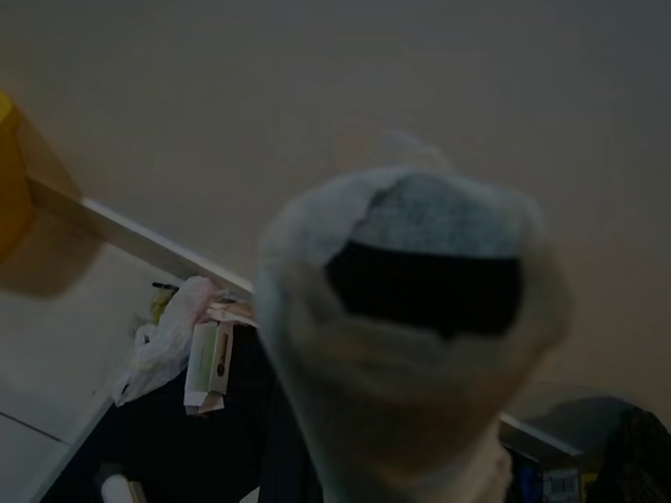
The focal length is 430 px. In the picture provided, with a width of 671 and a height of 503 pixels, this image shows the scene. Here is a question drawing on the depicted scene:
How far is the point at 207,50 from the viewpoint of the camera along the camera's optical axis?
1.440 ft

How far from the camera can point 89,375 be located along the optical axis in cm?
63.7

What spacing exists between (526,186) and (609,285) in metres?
0.168

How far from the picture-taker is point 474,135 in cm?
41.4

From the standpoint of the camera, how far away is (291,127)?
0.472m

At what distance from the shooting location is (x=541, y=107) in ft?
1.234

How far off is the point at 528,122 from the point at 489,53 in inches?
2.88

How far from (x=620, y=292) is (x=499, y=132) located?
0.820 ft

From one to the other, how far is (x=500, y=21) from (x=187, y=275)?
0.611 meters

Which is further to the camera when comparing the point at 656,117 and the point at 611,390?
the point at 611,390

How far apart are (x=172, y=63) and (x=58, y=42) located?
0.151 meters

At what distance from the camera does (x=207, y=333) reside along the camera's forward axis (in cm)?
69.4

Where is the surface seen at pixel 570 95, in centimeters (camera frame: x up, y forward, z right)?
(13.1, 36.3, 19.5)

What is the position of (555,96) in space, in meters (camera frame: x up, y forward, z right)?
(0.132, 0.367, 0.183)

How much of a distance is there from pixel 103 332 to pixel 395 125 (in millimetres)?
563

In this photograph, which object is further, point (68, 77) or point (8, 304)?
point (8, 304)

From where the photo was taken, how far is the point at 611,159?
389 millimetres

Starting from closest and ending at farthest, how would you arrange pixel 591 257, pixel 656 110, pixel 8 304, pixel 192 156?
pixel 656 110, pixel 591 257, pixel 192 156, pixel 8 304

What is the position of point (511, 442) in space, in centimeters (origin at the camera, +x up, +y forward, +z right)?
(-36.1, 79.5, 31.5)

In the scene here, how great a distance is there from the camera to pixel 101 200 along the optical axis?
2.284 feet

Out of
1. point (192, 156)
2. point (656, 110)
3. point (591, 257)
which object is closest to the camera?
point (656, 110)

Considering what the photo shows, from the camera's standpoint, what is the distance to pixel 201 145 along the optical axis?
532 millimetres

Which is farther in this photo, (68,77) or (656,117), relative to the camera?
(68,77)
